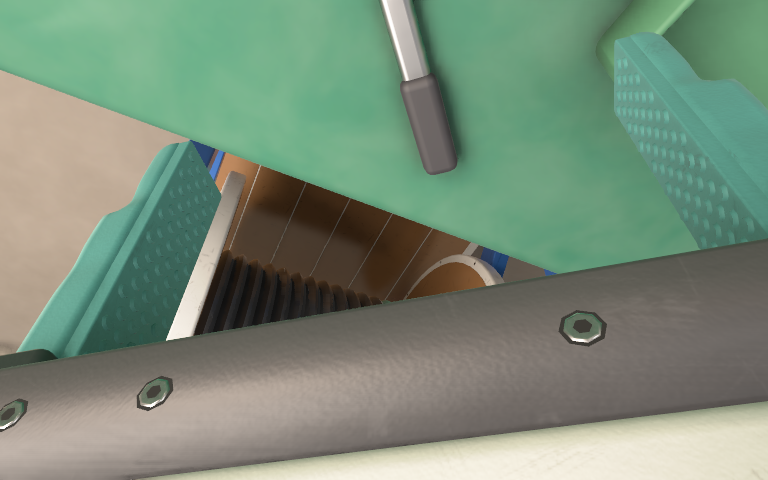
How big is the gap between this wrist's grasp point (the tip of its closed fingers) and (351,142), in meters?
0.141

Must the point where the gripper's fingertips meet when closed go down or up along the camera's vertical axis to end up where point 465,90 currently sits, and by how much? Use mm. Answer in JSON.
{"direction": "up", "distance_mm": 41}

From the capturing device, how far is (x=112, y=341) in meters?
0.107

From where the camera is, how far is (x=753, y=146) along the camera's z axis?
3.60 inches

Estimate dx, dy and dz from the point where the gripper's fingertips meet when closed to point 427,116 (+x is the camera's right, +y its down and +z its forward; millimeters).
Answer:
(17, -28, 116)

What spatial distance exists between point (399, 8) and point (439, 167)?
0.081 metres

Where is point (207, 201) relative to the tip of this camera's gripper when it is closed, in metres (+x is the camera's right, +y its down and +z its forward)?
(-0.053, 0.020, 0.006)

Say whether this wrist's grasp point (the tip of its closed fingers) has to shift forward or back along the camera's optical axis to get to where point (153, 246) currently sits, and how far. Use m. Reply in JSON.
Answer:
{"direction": "back", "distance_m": 0.023}

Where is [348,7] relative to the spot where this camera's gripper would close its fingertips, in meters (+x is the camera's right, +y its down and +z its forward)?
(-0.019, -0.071, 0.094)

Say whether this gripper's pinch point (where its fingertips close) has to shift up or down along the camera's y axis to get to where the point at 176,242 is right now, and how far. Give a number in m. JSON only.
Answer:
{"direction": "down", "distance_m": 0.031}

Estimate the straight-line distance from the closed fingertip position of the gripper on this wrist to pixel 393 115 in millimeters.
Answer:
132

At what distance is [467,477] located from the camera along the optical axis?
0.162 feet

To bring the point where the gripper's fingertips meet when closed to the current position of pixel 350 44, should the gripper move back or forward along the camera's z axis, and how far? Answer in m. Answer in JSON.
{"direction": "forward", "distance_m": 0.105}

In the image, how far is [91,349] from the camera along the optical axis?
0.101 metres

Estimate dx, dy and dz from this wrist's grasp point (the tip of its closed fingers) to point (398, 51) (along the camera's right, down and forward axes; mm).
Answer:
(3, -53, 99)

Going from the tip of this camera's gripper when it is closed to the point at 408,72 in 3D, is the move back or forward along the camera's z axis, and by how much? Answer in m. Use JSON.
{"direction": "forward", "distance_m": 0.105}

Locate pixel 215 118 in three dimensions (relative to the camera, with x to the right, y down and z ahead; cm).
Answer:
(-8.4, -6.1, 27.9)

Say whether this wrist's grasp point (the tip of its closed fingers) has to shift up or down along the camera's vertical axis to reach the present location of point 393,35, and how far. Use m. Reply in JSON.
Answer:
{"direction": "up", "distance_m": 0.059}
